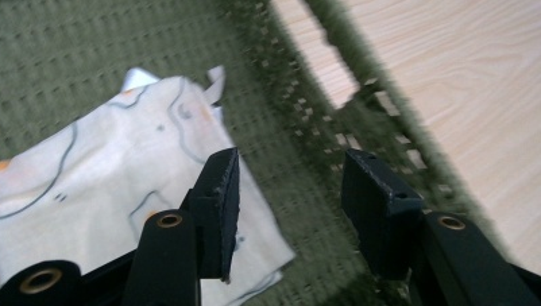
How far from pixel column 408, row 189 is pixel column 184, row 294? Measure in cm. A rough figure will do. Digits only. 6
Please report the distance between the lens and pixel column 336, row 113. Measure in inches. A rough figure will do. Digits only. 6
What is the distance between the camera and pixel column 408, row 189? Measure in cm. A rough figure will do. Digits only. 7
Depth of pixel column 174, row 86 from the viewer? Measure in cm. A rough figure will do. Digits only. 20
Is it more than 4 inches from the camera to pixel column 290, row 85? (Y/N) Y
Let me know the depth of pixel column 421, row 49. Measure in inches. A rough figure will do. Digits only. 12
